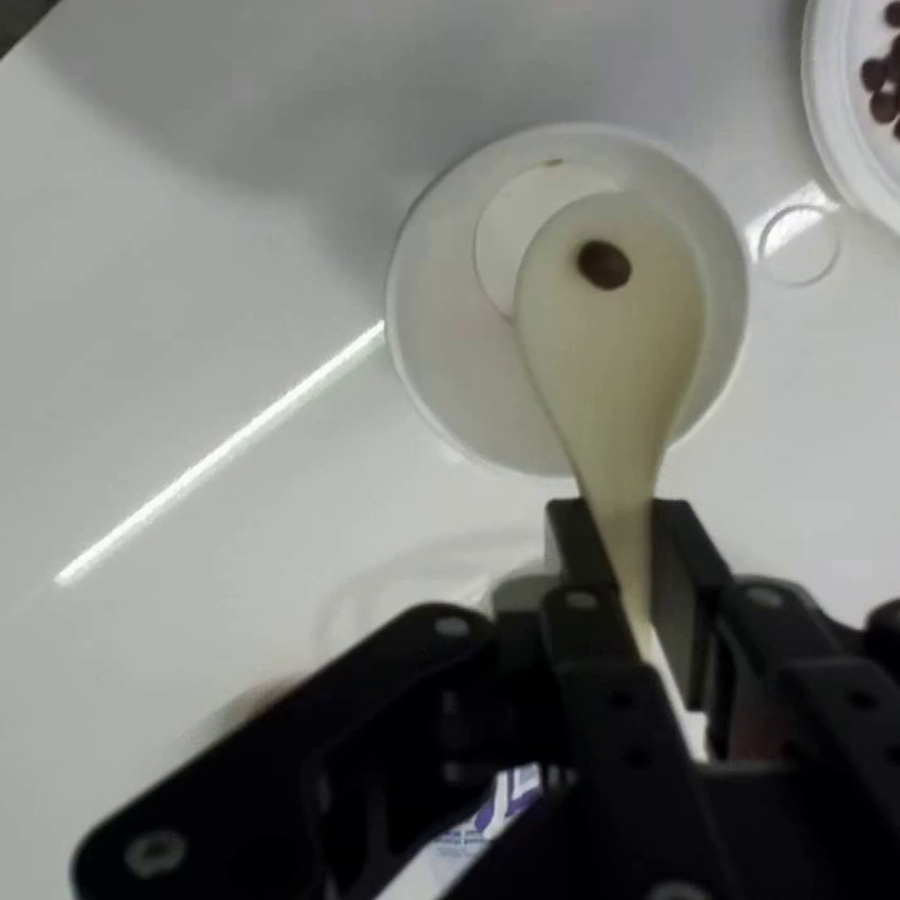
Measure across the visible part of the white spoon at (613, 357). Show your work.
True size ≈ 7.9 cm
Opposite edges: (600, 194), (635, 619)
Apparent size = √((635 - 600)² + (619 - 194)²) = 426 px
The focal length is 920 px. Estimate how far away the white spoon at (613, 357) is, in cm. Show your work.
Depth = focal length × true size / apparent size = 920 × 7.9 / 426 = 17.1 cm
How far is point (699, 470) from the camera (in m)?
0.354
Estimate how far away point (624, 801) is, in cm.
8.1
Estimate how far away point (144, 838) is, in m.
0.086
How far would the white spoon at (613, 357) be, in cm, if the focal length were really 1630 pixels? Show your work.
Depth = focal length × true size / apparent size = 1630 × 7.9 / 426 = 30.2 cm
